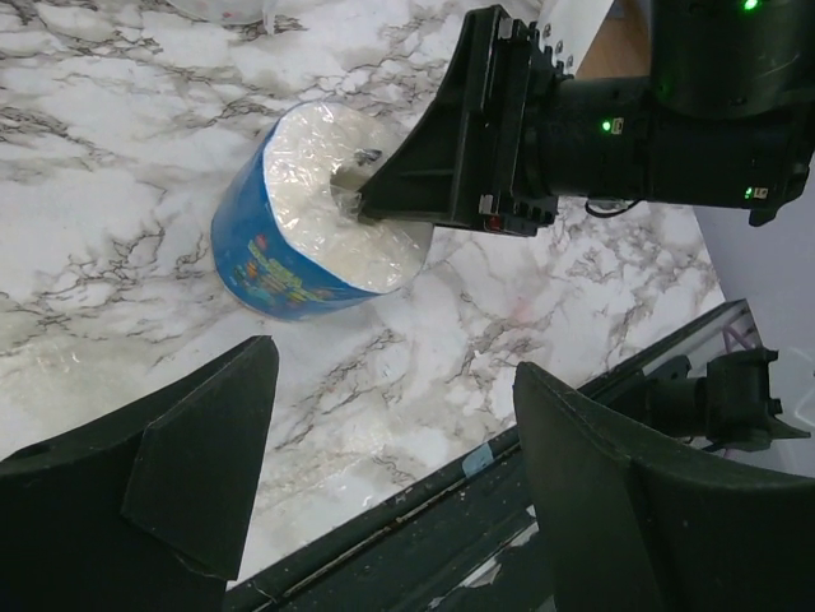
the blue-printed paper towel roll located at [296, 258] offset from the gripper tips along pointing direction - 10.5 cm
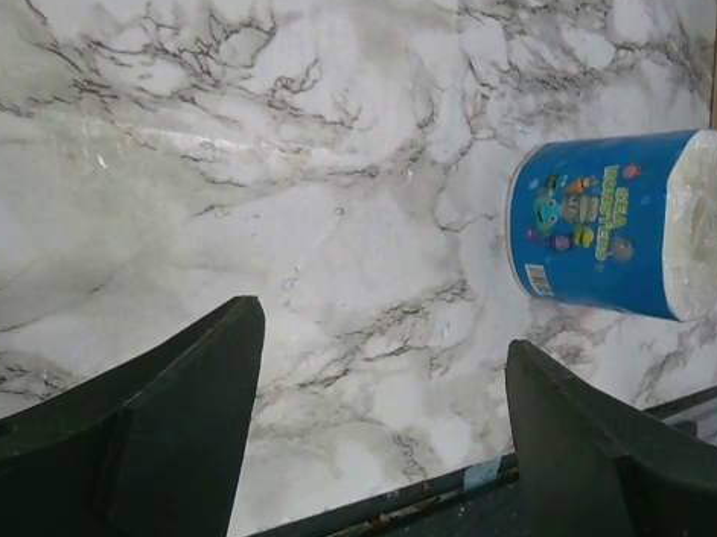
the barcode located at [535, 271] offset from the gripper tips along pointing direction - 16.4 cm
